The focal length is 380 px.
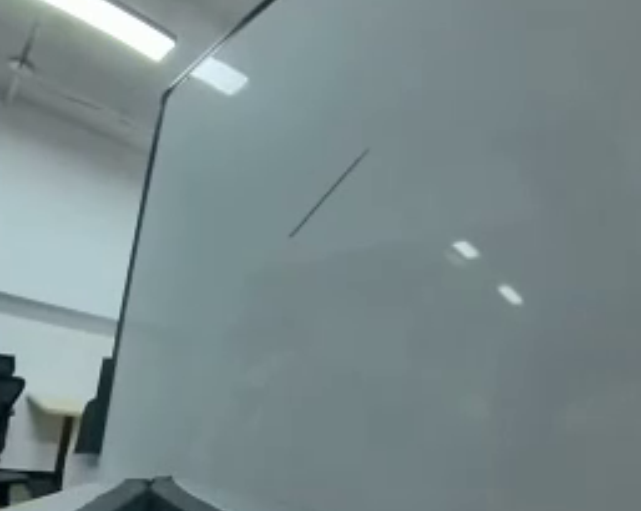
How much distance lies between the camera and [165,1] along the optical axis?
2339mm

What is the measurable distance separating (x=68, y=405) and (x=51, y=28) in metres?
3.044

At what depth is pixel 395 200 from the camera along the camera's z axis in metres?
0.349

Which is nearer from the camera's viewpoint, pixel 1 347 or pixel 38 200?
pixel 1 347

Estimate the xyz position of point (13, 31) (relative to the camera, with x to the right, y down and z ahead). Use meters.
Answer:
(-2.173, -1.876, 2.049)

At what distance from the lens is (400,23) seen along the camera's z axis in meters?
0.403

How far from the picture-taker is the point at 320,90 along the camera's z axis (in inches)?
17.91

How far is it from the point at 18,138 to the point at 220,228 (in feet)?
10.410

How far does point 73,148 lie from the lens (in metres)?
2.845

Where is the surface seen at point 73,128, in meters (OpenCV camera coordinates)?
(-2.149, -1.248, 2.862)

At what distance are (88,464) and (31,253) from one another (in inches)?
108.32

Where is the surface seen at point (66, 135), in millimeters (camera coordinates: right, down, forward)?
(-2188, -1164, 2799)

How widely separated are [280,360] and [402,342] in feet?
0.415

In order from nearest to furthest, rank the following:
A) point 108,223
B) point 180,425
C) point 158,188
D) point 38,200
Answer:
point 180,425, point 158,188, point 38,200, point 108,223

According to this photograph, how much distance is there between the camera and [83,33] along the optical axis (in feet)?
7.635

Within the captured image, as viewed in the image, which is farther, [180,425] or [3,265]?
[3,265]

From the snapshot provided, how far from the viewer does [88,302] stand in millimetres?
2782

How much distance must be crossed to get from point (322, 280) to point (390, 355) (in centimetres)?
10.0

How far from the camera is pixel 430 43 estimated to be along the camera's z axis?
0.371 metres

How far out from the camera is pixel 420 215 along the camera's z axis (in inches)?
12.98

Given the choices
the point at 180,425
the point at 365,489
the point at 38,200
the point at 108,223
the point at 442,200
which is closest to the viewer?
the point at 365,489

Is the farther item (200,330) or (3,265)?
(3,265)

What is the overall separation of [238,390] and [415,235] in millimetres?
237
